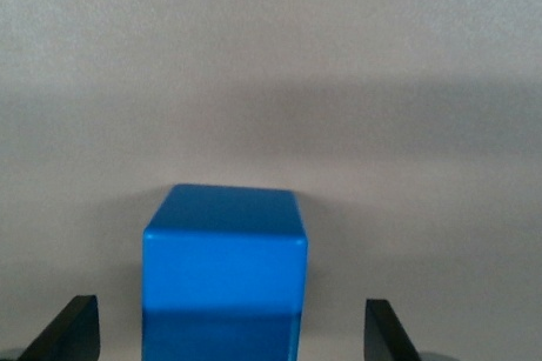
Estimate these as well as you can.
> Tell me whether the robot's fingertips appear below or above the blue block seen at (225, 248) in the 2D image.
below
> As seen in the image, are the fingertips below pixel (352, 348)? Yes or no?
no
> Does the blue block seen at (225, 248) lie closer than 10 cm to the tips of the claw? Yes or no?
yes
